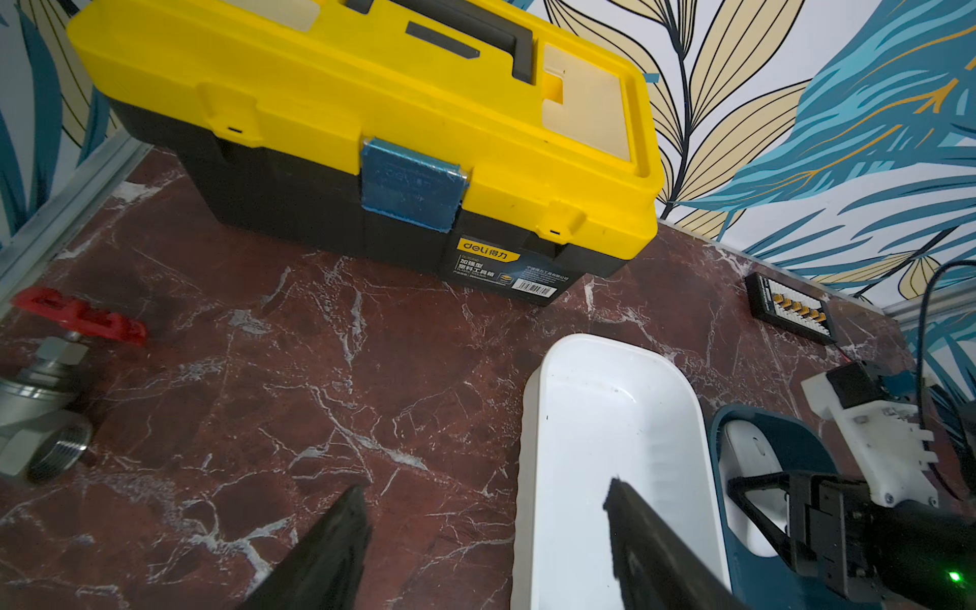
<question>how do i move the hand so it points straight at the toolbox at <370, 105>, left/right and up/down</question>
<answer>left by 65 millimetres, up by 95 millimetres</answer>
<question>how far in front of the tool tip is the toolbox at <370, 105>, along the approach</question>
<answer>about 155 millimetres</answer>
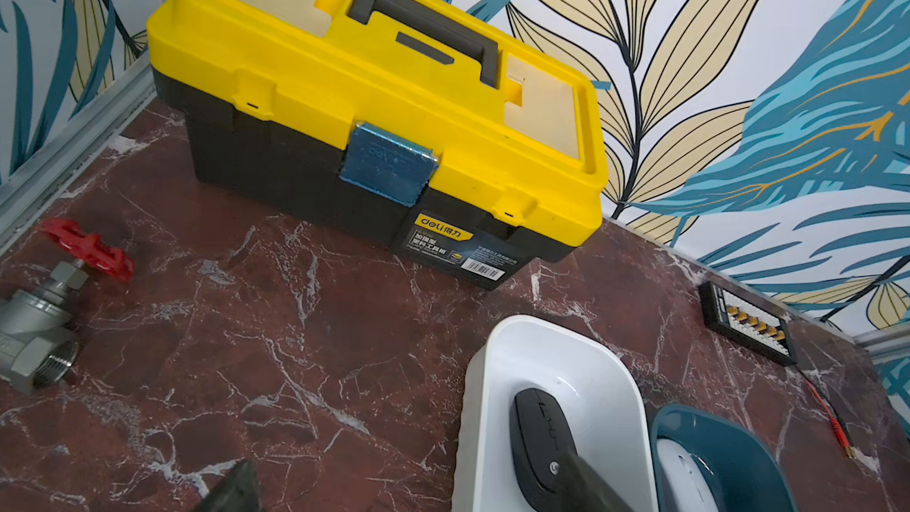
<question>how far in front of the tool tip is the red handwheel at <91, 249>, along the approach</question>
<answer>about 183 millimetres</answer>
